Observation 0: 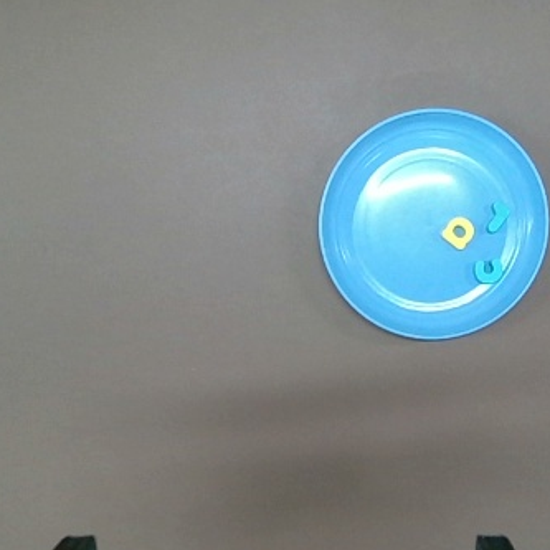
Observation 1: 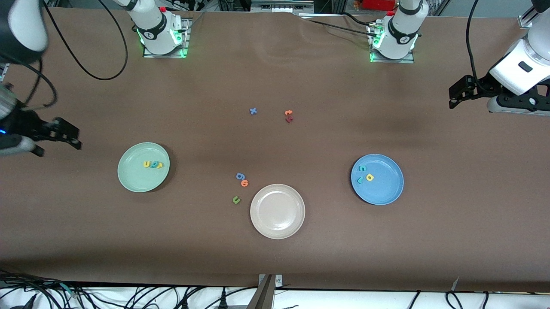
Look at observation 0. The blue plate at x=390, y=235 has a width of 20 centimetres.
